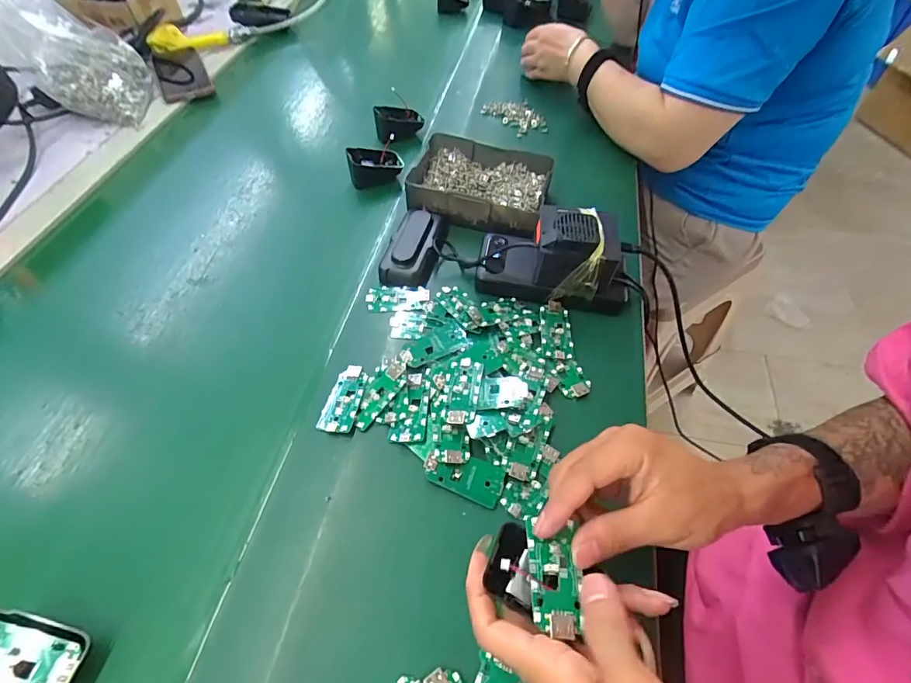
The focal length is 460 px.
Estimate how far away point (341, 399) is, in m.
0.395
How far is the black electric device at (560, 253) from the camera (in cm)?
45.9
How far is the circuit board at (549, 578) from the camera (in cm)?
26.1
